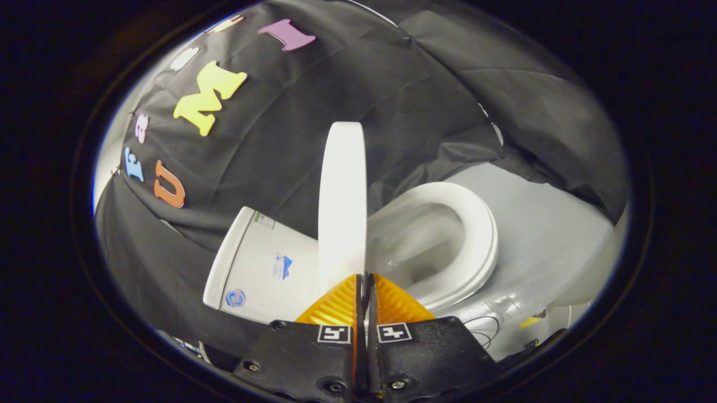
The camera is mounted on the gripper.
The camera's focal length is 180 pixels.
Q1. Point to the seat, then give the depth in cm.
A1. x=476, y=240, 28.4 centimeters

Q2. Point to the tank, then give the depth in cm.
A2. x=263, y=263, 38.1 centimeters

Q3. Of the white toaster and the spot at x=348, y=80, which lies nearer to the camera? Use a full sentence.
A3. I don't see the white toaster anywhere in the frame.

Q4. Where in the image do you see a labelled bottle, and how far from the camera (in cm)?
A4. I can't see the labelled bottle here.

